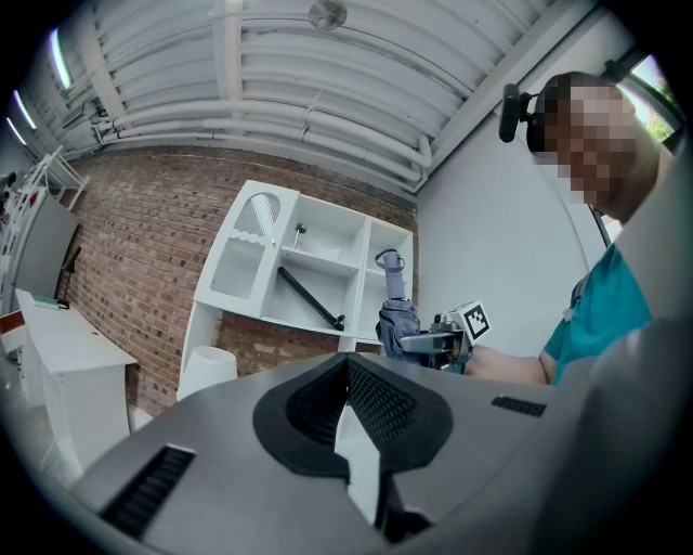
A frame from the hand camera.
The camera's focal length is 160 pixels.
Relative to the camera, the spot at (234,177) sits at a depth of 103 centimetres.
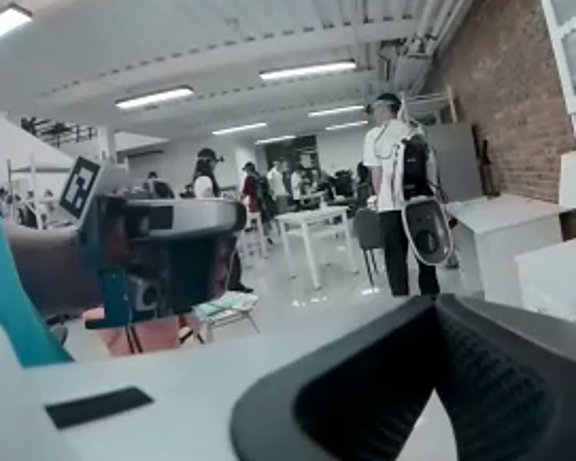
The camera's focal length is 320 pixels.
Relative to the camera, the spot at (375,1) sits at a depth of 269 centimetres.
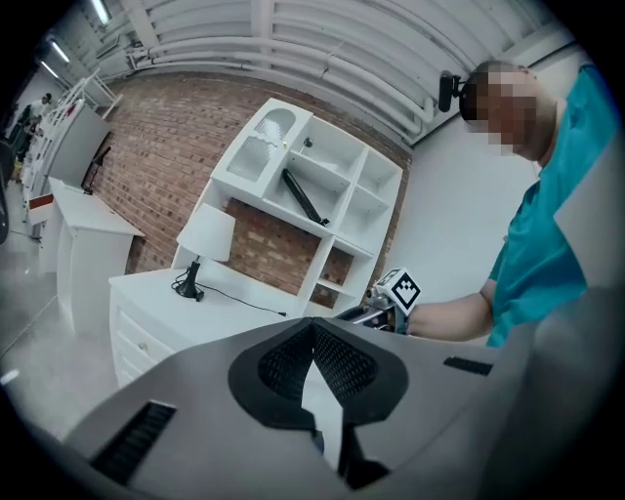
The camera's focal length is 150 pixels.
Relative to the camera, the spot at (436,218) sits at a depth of 84 centimetres.
